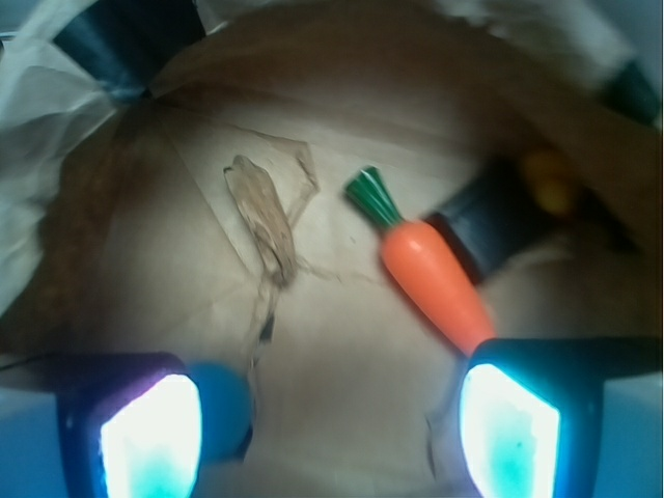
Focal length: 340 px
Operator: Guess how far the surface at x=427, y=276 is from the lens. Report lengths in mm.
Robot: about 160 mm
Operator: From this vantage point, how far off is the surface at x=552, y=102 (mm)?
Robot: about 125 mm
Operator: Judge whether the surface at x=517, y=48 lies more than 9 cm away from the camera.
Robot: yep
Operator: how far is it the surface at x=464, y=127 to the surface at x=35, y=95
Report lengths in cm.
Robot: about 17.4 cm
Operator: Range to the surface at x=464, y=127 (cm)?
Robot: about 17.1 cm
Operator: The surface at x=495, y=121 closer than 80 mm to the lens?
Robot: nope
